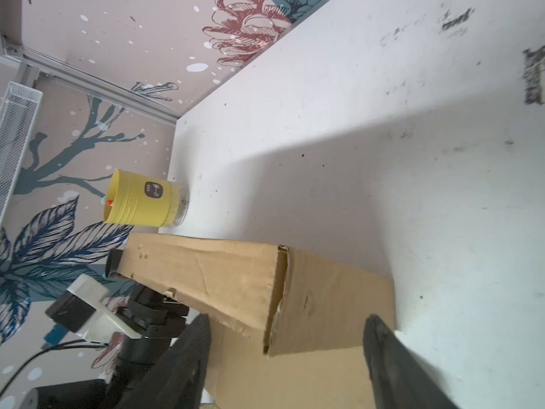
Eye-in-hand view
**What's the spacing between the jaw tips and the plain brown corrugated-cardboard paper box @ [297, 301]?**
approximately 43 mm

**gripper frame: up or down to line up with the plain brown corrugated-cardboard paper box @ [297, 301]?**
down

